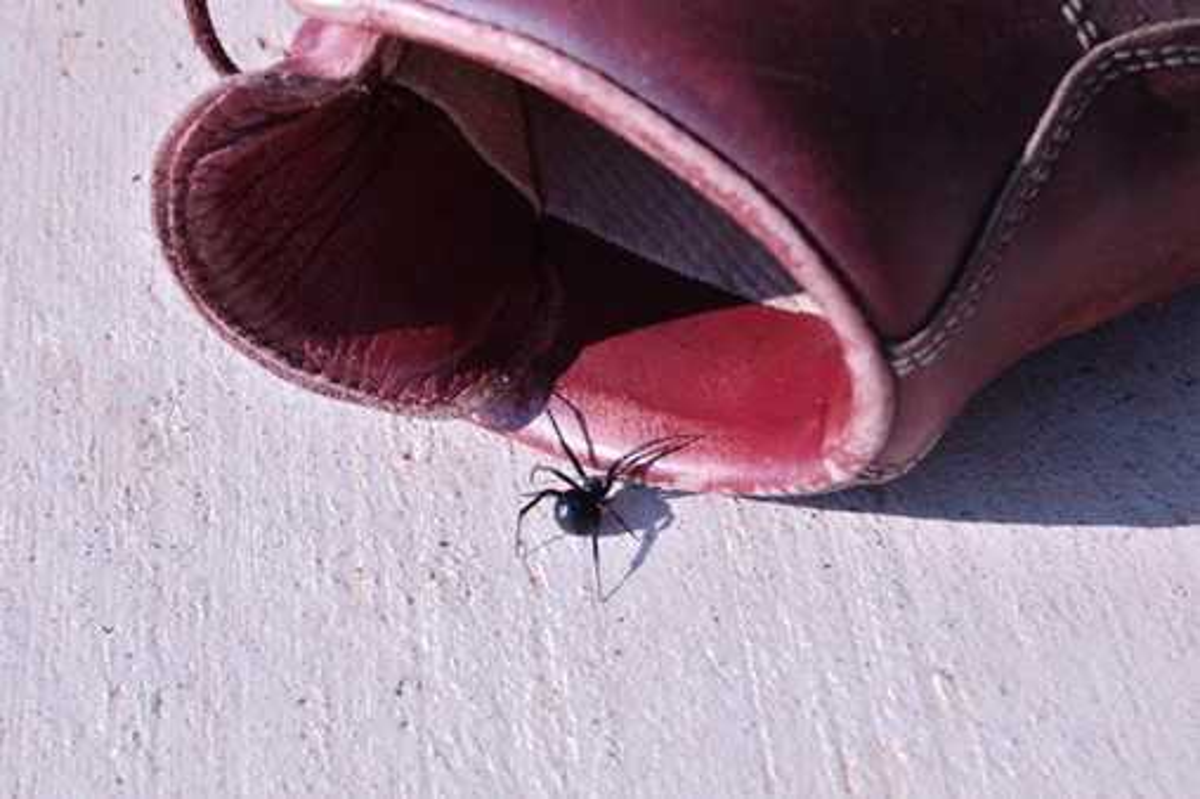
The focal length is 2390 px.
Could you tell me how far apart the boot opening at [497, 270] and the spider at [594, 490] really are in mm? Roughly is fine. 37 millimetres
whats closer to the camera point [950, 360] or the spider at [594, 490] point [950, 360]
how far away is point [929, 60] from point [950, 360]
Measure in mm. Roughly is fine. 40 millimetres
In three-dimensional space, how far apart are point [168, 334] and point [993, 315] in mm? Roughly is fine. 144 millimetres
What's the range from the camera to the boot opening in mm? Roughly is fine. 370 millimetres
